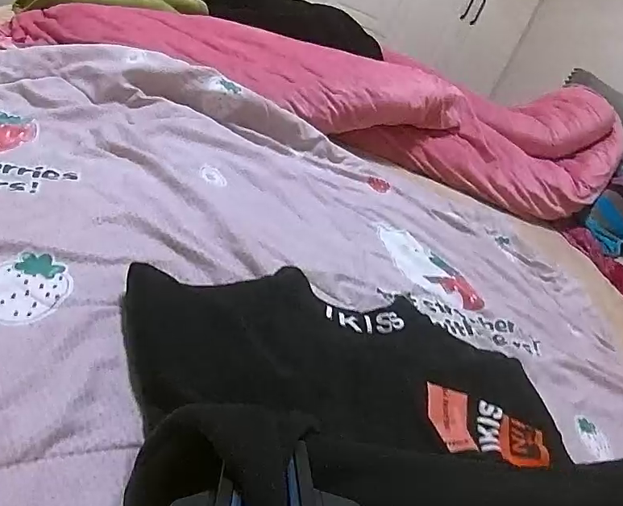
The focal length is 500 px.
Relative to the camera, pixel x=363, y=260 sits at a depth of 22.3 inches.
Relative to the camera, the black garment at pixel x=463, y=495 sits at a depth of 5.6 inches.
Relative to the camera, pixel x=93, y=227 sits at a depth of 15.1 inches.
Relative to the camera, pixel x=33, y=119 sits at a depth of 19.7 inches.
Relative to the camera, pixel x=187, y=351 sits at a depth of 11.6 inches.
